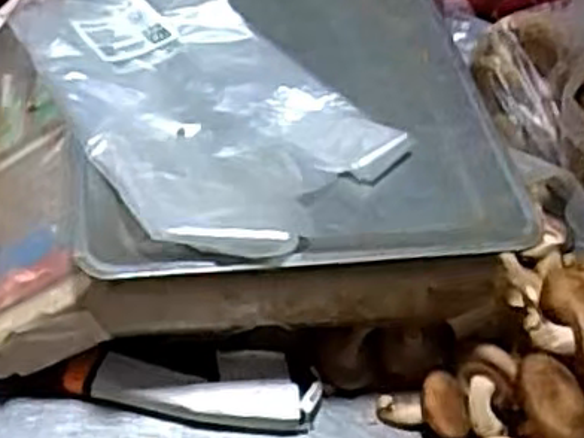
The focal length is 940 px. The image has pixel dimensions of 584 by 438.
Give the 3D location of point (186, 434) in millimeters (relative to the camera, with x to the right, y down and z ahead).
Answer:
(-59, 119, 533)

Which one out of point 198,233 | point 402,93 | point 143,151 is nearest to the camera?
point 198,233

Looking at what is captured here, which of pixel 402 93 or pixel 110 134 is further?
pixel 402 93

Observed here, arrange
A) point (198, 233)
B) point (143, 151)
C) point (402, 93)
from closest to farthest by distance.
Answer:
point (198, 233), point (143, 151), point (402, 93)

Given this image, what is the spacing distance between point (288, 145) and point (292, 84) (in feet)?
0.19

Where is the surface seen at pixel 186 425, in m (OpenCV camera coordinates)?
(-0.059, 0.114, 0.535)

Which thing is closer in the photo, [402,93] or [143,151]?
[143,151]

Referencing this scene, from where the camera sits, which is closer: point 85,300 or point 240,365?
point 85,300

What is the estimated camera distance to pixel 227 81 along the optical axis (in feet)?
1.91

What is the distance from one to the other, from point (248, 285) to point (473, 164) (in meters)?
0.15

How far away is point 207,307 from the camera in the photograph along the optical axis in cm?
50.3

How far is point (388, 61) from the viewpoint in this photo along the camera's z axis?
612 millimetres

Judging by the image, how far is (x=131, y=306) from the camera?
493 mm

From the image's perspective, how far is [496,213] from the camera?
521 mm

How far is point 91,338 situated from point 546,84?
37.0 centimetres

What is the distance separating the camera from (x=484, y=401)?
54.9cm

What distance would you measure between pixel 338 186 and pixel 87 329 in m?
0.16

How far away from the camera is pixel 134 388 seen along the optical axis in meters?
0.53

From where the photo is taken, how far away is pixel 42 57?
0.56 m

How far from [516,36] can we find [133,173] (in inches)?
12.77

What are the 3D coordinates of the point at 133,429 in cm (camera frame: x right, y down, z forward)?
(-8.8, 11.5, 52.7)

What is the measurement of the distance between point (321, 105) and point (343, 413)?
7.18 inches

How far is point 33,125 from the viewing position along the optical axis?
1.943 ft
